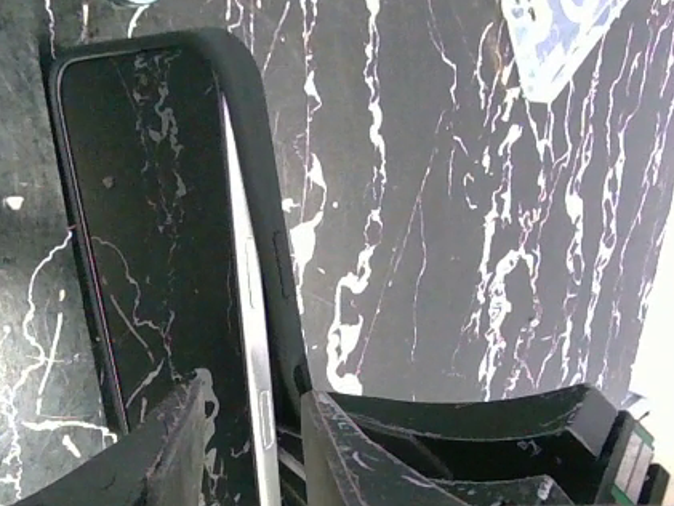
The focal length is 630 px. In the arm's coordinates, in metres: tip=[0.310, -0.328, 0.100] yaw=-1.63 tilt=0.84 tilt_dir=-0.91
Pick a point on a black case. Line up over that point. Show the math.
Black case: at (271, 218)
Going straight down, the gripper lands at: (141, 334)
Offset right in the image ≈ 0.015 m
Offset up in the image ≈ 0.040 m
Image right, in the arm's axes = (cos(yaw), sin(yaw)) = (cos(-1.63), sin(-1.63)) = (-0.059, -0.998)
Image up, in the arm's axes = (-sin(yaw), cos(yaw)) = (0.998, -0.059)
Move = offset right * image right + offset up * image up = 0.015 * (-0.059, -0.998) + 0.040 * (0.998, -0.059) = (0.039, -0.017) m
New position = tip + move = (0.310, -0.328) + (0.039, -0.017) = (0.349, -0.345) m
Distance to move = sqrt(0.039^2 + (-0.017)^2) = 0.043 m
Lined up before the move (within 0.02 m)? 0.043 >= 0.02, so no
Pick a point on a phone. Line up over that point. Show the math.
Phone: at (167, 250)
Going straight down, the gripper lands at: (141, 334)
Offset right in the image ≈ 0.002 m
Offset up in the image ≈ 0.028 m
Image right, in the arm's axes = (cos(yaw), sin(yaw)) = (cos(-1.63), sin(-1.63)) = (-0.059, -0.998)
Image up, in the arm's axes = (-sin(yaw), cos(yaw)) = (0.998, -0.059)
Move = offset right * image right + offset up * image up = 0.002 * (-0.059, -0.998) + 0.028 * (0.998, -0.059) = (0.028, -0.004) m
New position = tip + move = (0.310, -0.328) + (0.028, -0.004) = (0.338, -0.332) m
Distance to move = sqrt(0.028^2 + (-0.004)^2) = 0.028 m
Lined up before the move (within 0.02 m)? 0.028 >= 0.02, so no
